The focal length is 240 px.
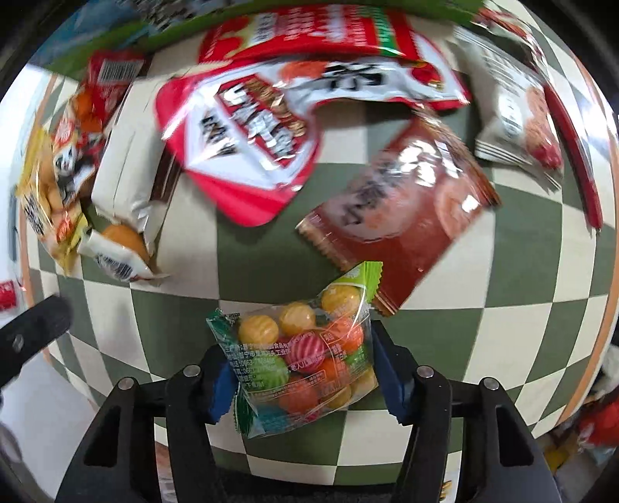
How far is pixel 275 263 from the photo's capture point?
112 mm

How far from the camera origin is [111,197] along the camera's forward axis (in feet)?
0.302

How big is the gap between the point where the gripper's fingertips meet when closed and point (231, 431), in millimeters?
107

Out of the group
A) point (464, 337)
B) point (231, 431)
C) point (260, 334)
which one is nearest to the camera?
point (260, 334)

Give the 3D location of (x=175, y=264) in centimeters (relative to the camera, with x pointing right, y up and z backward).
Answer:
(-7.7, -0.2, -12.1)

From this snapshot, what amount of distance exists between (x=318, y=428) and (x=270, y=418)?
0.219 feet

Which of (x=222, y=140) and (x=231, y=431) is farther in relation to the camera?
(x=231, y=431)

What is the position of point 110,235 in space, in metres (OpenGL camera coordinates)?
(-0.114, 0.015, -0.100)

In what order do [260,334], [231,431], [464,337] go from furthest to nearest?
1. [231,431]
2. [464,337]
3. [260,334]

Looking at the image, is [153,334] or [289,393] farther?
[153,334]

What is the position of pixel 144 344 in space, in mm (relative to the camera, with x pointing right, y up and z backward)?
(-116, -58, -129)

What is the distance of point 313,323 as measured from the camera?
8.2 centimetres

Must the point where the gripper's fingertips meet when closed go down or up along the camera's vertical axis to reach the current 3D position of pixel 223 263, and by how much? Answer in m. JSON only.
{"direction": "up", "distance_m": 0.036}

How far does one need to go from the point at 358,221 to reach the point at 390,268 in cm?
2.5

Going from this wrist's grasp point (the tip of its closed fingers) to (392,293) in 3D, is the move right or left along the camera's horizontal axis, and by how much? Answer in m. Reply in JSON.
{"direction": "right", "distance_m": 0.037}

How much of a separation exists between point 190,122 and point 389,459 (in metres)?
0.239

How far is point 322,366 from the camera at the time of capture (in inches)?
3.25

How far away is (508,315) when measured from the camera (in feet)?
0.324

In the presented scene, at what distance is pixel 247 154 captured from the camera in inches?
3.52

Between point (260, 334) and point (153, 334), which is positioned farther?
point (153, 334)

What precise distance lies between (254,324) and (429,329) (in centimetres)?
8.5

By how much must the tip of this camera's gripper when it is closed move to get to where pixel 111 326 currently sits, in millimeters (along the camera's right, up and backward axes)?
(-154, -13, 0)

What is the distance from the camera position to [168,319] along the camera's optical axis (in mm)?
125

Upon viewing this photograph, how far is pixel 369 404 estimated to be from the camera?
0.120 m

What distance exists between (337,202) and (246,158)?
0.044 meters

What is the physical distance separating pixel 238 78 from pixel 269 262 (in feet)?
0.299

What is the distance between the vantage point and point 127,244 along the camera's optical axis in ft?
0.342
